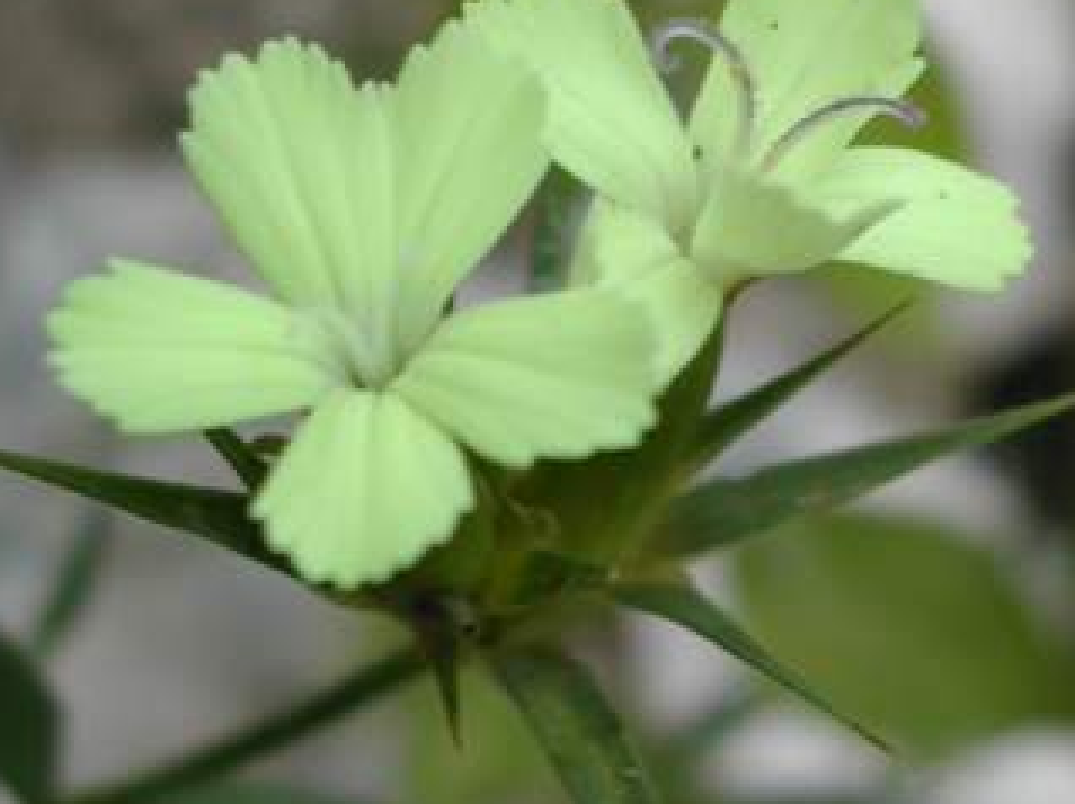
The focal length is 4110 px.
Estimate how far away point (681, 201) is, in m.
0.15
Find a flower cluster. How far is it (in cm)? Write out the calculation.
Position in the image: (447, 204)
Opposite edges: (89, 400), (914, 76)
Span in the image = sqrt((914 - 89)^2 + (400 - 76)^2) = 886 px
True span: about 3.1 cm
Depth = focal length * true span / span in the image = 4110 * 3.1 / 886 = 14.4 cm
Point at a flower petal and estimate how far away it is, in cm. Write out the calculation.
Position in the image: (458, 163)
Opposite edges: (420, 336), (481, 42)
Span in the image = sqrt((481 - 420)^2 + (336 - 42)^2) = 300 px
True span: about 1.0 cm
Depth = focal length * true span / span in the image = 4110 * 1.0 / 300 = 13.7 cm
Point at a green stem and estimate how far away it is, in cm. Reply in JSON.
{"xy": [241, 744], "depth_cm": 16.5}
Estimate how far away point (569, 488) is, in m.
0.15
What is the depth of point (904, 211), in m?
0.15
